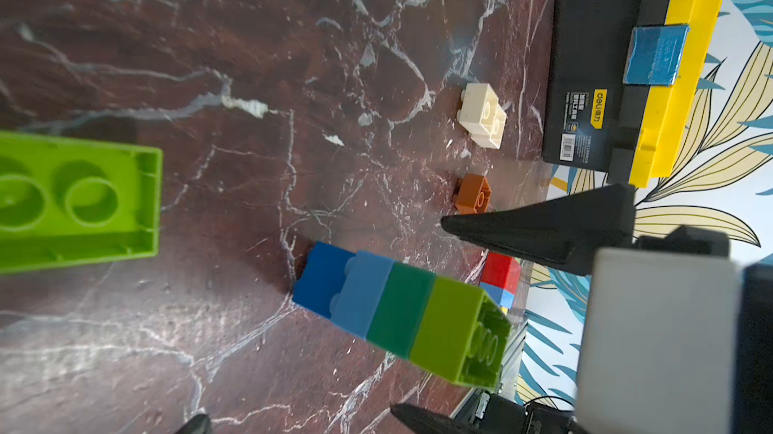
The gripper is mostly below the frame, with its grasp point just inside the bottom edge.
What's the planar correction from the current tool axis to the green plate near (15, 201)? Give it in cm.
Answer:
9.4 centimetres left, then 5.2 centimetres up
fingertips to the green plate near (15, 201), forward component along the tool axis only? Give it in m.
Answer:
~0.020 metres
